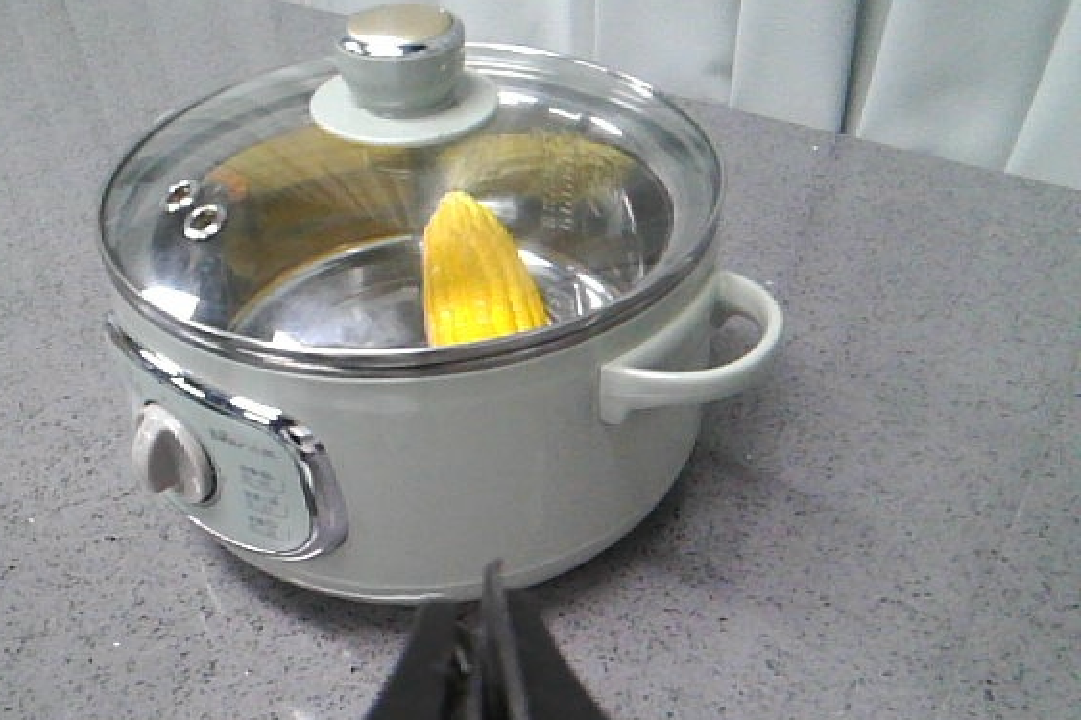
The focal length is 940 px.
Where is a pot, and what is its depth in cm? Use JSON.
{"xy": [365, 461], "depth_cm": 30.7}
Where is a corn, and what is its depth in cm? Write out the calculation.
Location: (480, 294)
Edges: (424, 274), (518, 255)
Size in the image = √((518 - 424)² + (274 - 255)²) = 96 px
Physical size ≈ 4.2 cm
Distance = focal length · physical size / size in the image = 940 · 4.2 / 96 = 41.1 cm
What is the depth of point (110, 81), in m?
0.804
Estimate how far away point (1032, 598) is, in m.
0.377
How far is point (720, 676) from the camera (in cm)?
35.7
